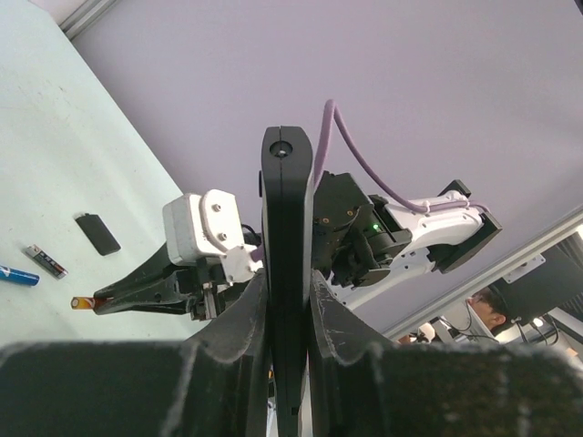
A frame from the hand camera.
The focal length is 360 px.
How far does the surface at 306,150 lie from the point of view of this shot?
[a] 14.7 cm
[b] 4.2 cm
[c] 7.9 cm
c
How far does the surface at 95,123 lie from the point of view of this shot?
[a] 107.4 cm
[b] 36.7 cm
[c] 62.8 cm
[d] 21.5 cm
c
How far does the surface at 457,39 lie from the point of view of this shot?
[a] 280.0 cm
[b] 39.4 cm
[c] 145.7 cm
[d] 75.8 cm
d
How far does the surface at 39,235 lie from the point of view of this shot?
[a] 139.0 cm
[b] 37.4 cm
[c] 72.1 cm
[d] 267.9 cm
b
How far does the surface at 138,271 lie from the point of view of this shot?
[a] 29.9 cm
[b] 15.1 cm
a
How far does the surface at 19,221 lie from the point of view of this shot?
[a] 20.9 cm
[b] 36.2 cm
b
